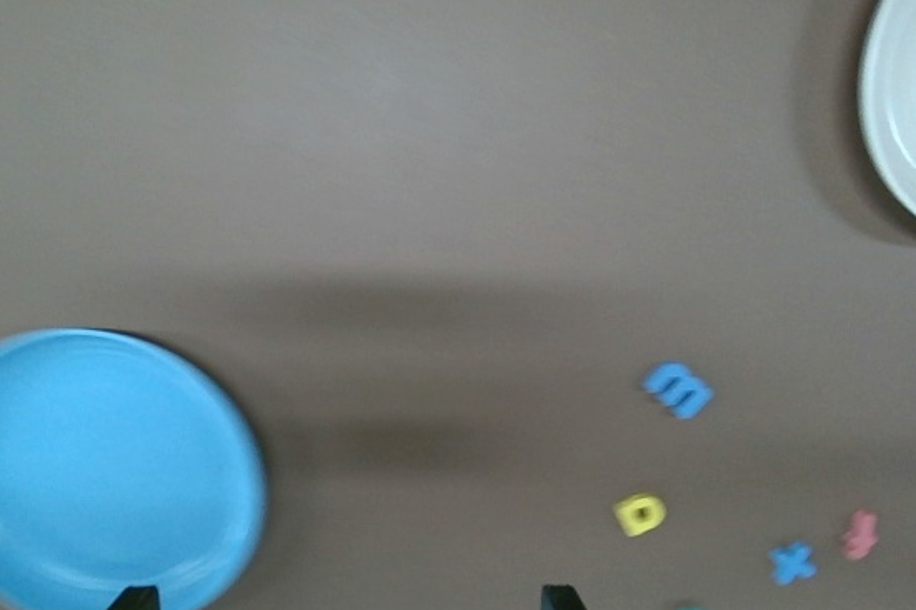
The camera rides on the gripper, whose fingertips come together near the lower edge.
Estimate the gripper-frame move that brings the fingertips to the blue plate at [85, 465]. 0.183 metres left, 0.028 metres down and 0.236 metres forward
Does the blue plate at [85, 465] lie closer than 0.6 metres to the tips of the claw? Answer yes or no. yes
